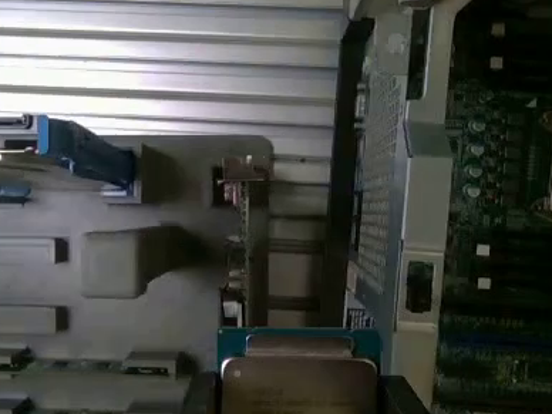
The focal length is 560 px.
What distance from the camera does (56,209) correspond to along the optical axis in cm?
38.0

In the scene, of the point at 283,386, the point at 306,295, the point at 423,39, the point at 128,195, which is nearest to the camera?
the point at 283,386

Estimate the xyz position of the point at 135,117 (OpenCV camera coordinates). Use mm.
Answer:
(-98, -62, 389)

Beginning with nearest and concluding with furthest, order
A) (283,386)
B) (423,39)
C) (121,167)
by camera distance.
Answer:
(283,386) < (423,39) < (121,167)

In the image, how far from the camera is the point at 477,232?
36.6 cm

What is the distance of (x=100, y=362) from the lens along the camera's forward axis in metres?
0.374

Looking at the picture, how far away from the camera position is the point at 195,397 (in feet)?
0.419

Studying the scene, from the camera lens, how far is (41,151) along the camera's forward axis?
0.727 ft

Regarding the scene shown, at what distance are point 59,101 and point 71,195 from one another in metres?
0.068

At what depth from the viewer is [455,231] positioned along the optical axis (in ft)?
1.203

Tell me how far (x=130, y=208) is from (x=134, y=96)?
79 millimetres

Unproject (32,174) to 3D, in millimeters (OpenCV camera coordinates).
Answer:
(-131, -18, 295)

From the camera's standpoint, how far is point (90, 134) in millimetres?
267

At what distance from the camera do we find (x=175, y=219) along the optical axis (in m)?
0.379

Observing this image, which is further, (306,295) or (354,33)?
(306,295)

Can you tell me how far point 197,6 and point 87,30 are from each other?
0.079 metres

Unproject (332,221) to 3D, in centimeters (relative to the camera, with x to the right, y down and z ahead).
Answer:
(3.6, 1.0, 36.9)

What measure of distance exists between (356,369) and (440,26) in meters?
0.155

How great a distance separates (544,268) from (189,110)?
0.841 feet

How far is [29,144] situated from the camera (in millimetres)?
233

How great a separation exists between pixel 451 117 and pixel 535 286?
122 millimetres
